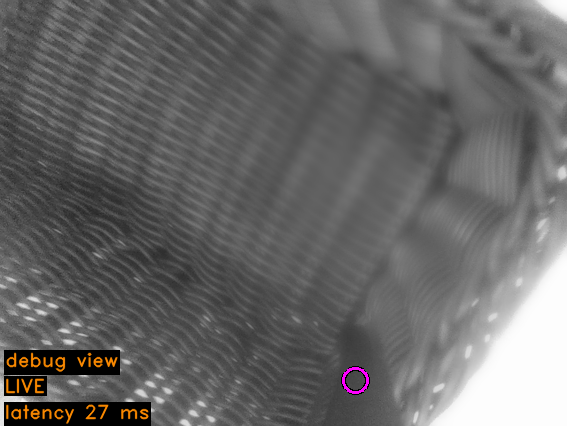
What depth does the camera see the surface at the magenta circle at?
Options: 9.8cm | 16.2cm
9.8cm
